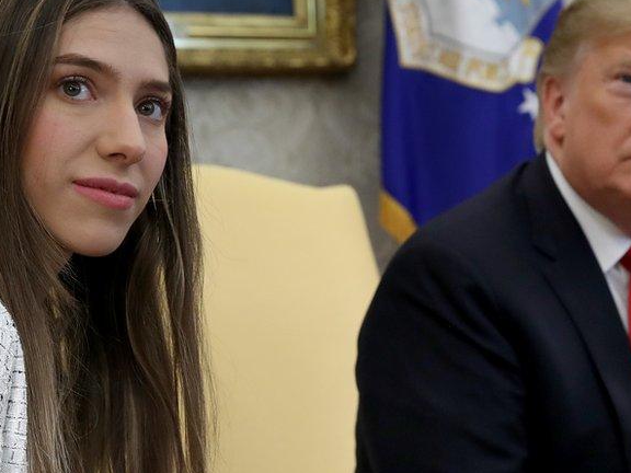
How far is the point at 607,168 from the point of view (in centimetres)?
208

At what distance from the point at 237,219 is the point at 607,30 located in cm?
69

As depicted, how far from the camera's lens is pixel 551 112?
2.19 metres

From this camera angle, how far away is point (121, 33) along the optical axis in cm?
132

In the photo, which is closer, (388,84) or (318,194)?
(318,194)

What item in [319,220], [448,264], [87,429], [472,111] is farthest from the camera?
[472,111]

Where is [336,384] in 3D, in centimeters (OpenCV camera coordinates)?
(4, 26, 222)

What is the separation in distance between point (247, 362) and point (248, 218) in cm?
26

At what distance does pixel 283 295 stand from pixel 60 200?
941 millimetres

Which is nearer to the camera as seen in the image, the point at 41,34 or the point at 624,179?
the point at 41,34

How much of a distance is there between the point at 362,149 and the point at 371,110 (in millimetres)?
137

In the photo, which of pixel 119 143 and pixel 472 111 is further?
pixel 472 111

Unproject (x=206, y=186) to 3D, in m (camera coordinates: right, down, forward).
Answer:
(-0.18, -0.08, 2.18)

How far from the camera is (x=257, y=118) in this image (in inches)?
167

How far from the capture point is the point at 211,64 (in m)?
4.08

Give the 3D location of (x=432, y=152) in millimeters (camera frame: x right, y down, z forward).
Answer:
(363, -260, 4013)

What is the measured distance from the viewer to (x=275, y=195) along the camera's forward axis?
228 centimetres

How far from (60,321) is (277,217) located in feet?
2.83

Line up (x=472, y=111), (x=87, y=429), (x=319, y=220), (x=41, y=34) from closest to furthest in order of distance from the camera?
(x=41, y=34) < (x=87, y=429) < (x=319, y=220) < (x=472, y=111)

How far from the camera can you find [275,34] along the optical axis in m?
4.15

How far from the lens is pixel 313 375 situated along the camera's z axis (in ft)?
7.16

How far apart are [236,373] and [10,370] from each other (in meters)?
0.95

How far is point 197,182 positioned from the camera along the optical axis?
2.14 metres
